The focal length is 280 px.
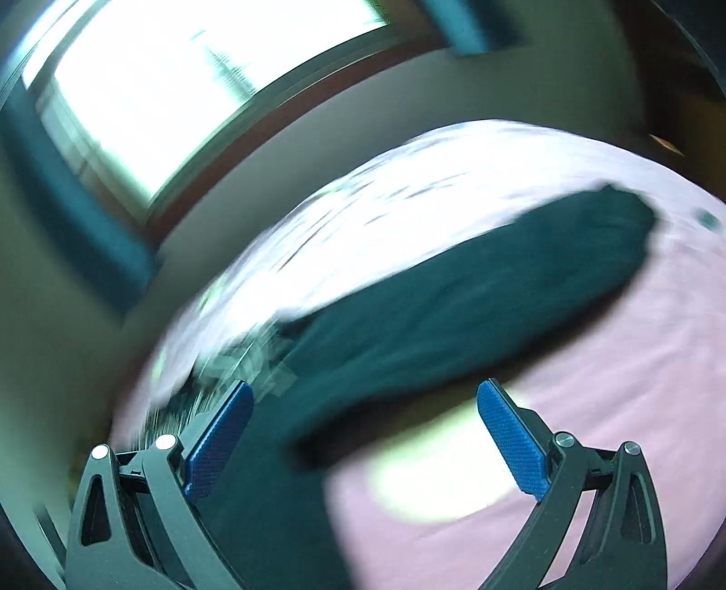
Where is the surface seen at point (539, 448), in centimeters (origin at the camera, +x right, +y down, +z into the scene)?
(5.2, 4.3, 6.2)

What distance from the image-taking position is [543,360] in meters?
0.165

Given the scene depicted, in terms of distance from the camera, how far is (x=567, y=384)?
0.145m

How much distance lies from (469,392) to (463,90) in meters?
0.984

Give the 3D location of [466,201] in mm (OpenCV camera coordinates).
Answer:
(139, -140, 342)

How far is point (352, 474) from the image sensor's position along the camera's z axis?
0.589 ft

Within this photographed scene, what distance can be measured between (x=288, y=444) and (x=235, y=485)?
9.2 cm

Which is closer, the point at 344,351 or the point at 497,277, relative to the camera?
the point at 497,277

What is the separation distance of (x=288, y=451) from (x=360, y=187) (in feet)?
1.645

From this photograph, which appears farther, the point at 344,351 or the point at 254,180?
the point at 254,180

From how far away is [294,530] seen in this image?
0.163 metres

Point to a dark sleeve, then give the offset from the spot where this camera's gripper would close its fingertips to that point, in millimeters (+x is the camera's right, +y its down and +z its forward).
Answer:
[477, 290], offset (98, -48, 102)

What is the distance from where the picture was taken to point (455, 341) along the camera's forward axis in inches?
8.24

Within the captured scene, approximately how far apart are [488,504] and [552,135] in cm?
53.9

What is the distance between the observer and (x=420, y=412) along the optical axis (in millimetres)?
190

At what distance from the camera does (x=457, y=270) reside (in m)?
0.261

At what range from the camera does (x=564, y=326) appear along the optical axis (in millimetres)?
168

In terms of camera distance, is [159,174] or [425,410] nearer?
[425,410]
